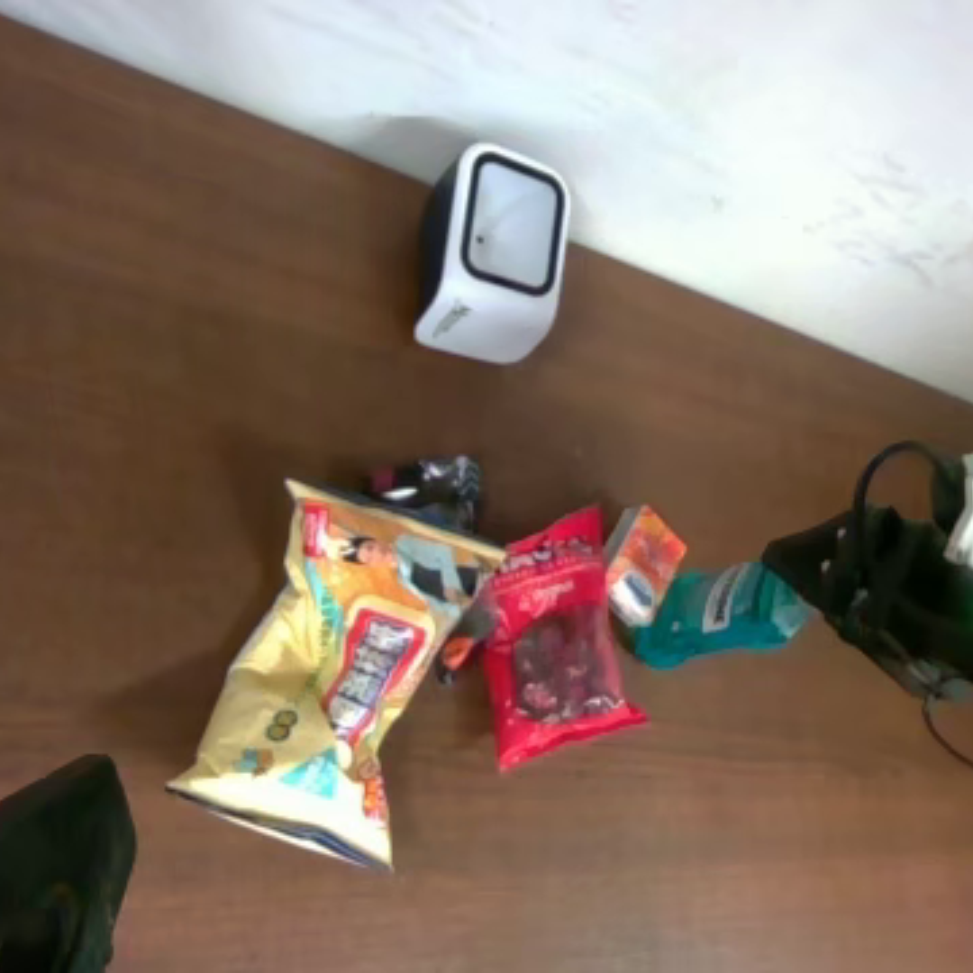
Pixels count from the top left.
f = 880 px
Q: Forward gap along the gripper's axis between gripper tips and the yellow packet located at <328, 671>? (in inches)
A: Approximately 12.1 inches.
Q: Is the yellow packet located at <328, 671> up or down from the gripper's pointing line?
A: Down.
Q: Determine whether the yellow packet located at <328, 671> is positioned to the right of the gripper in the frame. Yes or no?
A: No.
